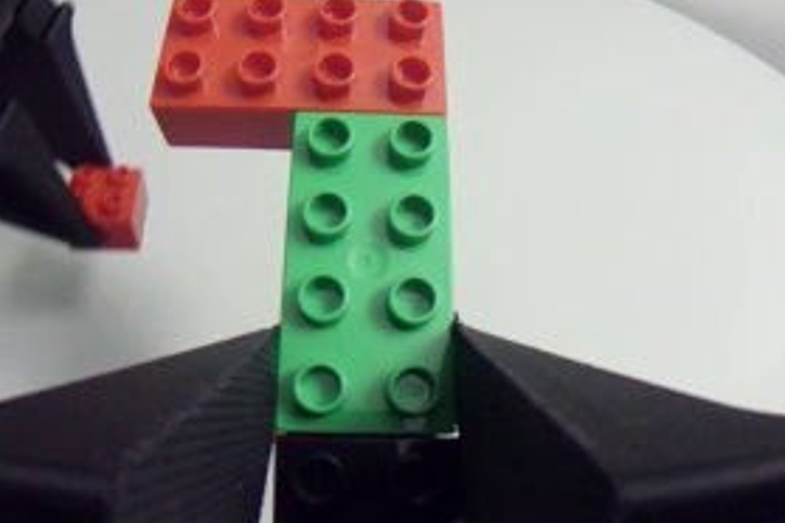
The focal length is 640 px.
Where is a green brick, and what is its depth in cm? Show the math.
Pixel: (364, 274)
Edge pixels: (285, 272), (448, 272)
Size in the image = 448 - 285 = 163 px
Real size ≈ 3.1 cm
Depth = focal length · real size / size in the image = 640 · 3.1 / 163 = 12.2 cm
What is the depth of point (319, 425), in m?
0.108
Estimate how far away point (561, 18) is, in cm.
58.7
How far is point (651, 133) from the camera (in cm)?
47.7
